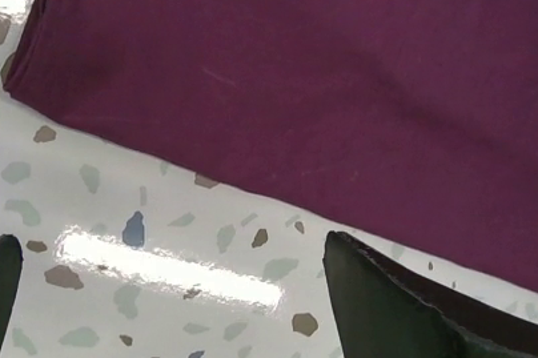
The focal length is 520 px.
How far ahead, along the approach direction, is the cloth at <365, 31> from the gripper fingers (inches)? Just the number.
6.8
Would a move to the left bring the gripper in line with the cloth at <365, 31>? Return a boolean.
false
